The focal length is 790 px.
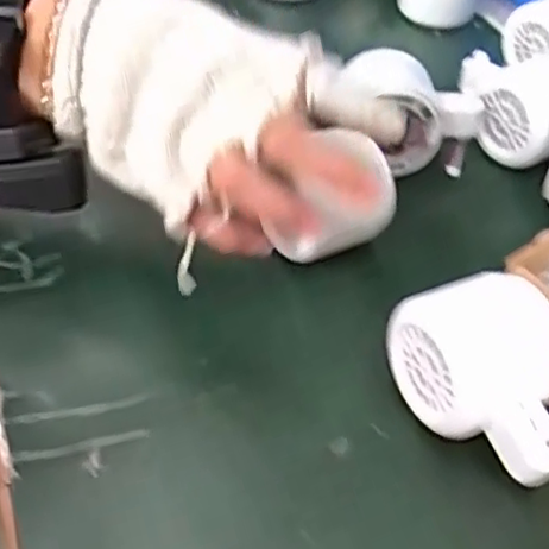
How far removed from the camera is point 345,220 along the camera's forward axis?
1.204 feet

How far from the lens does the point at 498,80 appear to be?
1.541ft

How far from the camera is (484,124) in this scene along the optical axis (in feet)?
1.560

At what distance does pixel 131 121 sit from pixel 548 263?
0.652 feet

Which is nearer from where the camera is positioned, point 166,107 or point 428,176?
point 166,107

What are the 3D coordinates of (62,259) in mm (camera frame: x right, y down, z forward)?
(-108, -7, 404)

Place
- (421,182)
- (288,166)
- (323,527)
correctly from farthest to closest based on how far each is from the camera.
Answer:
(421,182)
(288,166)
(323,527)

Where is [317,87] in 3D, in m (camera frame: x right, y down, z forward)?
(0.019, -0.082, 0.348)

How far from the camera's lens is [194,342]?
0.395 m

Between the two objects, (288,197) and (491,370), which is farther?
(288,197)

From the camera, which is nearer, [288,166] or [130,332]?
[288,166]

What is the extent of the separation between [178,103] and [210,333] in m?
0.116

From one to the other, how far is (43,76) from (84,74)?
0.021 metres

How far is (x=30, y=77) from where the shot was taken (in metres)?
0.371

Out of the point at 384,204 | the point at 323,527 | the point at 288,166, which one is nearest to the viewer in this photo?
the point at 323,527

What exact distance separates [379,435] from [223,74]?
16.5 centimetres

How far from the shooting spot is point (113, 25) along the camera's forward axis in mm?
366

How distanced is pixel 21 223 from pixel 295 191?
157 mm

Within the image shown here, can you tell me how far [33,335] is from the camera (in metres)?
0.375

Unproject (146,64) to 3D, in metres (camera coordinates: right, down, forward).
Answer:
(-0.057, -0.093, 0.355)

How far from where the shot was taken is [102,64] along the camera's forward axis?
36.3cm

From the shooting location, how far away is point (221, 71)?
0.336 metres

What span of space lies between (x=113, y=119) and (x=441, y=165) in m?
0.206
